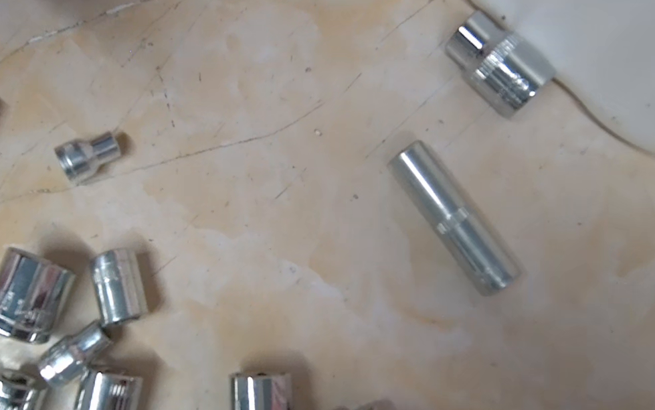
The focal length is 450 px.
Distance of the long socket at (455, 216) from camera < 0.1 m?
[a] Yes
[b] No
[b]
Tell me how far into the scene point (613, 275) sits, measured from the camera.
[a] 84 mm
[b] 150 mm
[b]
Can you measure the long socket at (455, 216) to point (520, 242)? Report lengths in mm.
21 mm
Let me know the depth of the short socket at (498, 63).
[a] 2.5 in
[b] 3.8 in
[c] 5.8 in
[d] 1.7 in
[c]
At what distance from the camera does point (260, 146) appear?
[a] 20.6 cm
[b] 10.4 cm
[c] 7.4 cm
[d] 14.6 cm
[d]
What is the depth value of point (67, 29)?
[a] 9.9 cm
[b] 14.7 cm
[b]
